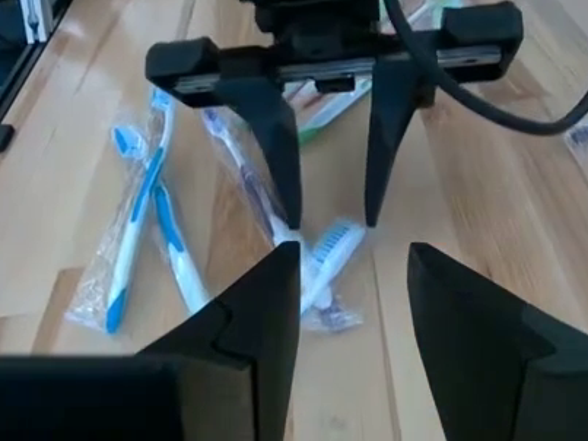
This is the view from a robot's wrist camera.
> Can you tell me the distance from the gripper's fingers to the toothbrush at [113, 316]?
A: 6.8 inches B: 4.5 inches
A
